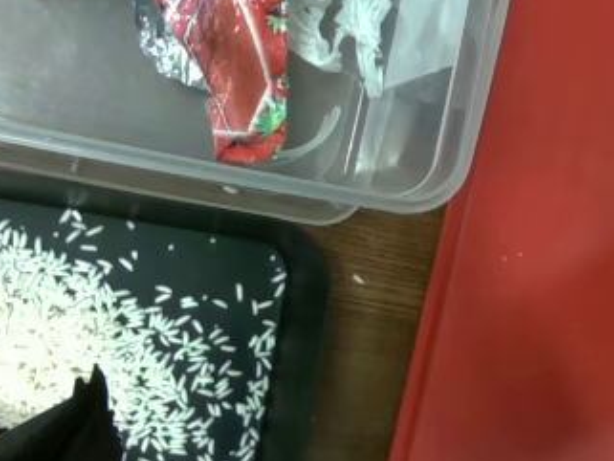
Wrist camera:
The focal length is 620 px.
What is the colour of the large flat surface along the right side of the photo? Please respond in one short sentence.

The surface is red.

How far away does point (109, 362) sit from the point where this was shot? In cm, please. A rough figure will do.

26 centimetres.

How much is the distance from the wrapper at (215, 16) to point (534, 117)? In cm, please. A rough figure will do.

16 centimetres.

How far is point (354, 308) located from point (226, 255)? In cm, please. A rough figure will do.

6 centimetres.

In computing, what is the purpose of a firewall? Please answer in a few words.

Filtering network traffic

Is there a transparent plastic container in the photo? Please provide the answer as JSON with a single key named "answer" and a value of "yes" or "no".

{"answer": "yes"}

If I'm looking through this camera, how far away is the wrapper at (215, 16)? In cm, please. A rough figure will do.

24 centimetres.

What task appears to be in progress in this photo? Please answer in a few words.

Possibly sorting rice and discarded wrappers

